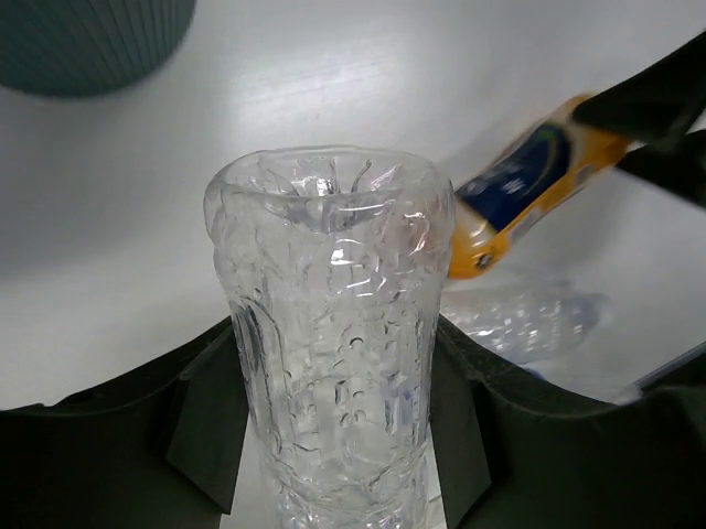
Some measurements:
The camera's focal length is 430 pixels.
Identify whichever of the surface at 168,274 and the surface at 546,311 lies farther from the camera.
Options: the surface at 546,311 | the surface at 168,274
the surface at 546,311
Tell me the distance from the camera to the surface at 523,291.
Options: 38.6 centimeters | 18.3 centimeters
38.6 centimeters
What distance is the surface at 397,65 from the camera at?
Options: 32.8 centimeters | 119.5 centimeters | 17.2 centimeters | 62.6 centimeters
32.8 centimeters
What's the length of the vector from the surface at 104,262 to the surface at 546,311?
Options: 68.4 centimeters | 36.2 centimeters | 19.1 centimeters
36.2 centimeters
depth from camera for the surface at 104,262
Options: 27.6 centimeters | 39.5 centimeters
27.6 centimeters
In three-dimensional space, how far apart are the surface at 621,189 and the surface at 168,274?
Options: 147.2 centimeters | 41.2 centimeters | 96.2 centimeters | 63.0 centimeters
41.2 centimeters
